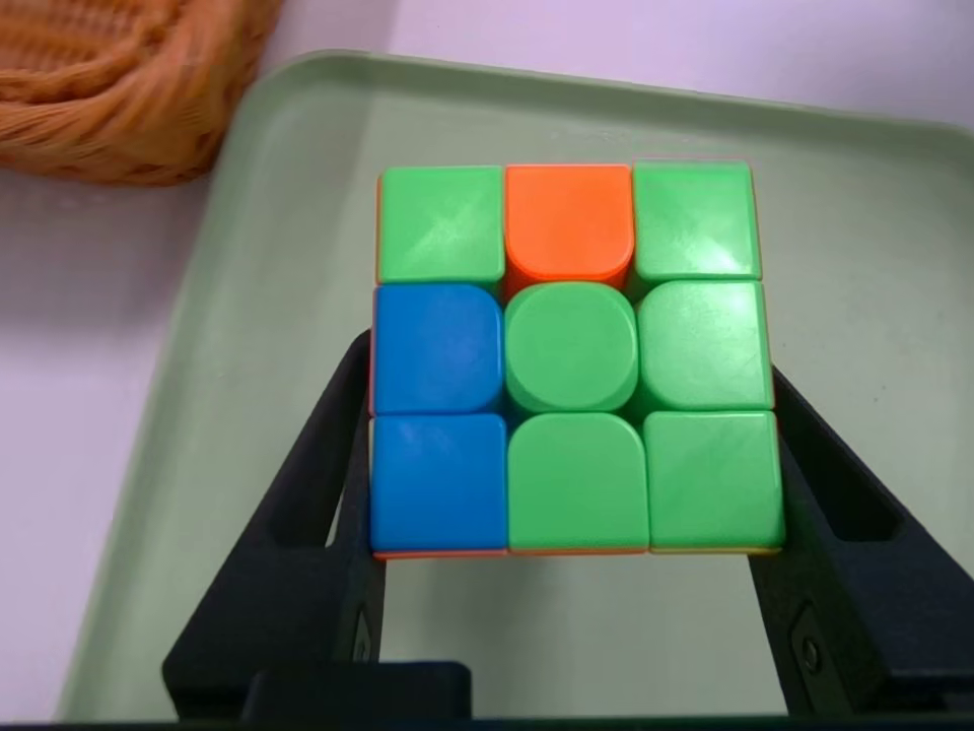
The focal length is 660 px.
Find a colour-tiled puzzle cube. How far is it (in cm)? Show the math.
Pixel: (571, 355)
Edges: (373, 362), (768, 355)
Size in the image = sqrt((768 - 373)^2 + (362 - 355)^2) = 395 px
Real size: about 6.1 cm
Distance from the camera = focal length * real size / size in the image = 660 * 6.1 / 395 = 10.2 cm
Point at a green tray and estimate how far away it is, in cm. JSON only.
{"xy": [917, 304], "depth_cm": 21.3}
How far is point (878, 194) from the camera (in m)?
0.22
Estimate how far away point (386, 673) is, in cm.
6.5
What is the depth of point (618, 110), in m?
0.23
